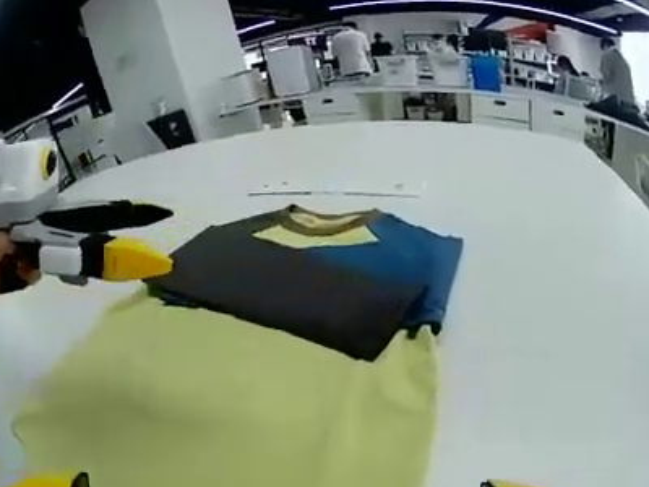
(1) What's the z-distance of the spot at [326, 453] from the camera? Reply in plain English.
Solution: The spot at [326, 453] has a depth from the camera of 17.7 centimetres.
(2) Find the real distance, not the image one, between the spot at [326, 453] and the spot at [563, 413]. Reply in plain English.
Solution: The distance of the spot at [326, 453] from the spot at [563, 413] is about 16.7 centimetres.
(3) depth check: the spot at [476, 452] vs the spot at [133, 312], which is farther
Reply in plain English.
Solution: Measured from the camera, the farther of the spot at [476, 452] and the spot at [133, 312] is the spot at [133, 312].
